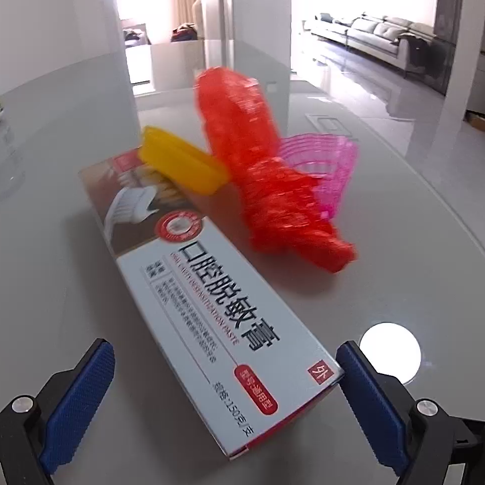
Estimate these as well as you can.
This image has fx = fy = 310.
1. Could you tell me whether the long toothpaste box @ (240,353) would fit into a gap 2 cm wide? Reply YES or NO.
NO.
